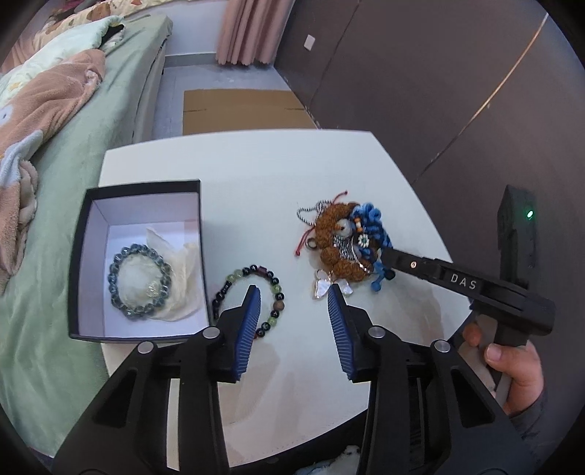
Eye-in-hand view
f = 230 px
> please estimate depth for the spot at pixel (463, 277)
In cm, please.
approximately 12.3 cm
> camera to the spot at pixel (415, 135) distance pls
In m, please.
approximately 0.629 m
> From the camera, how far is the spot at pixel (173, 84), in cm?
approximately 101.0 cm
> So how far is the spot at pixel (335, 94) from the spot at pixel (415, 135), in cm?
approximately 50.5 cm
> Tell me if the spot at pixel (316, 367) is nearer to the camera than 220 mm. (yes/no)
yes
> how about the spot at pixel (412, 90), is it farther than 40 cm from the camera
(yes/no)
yes
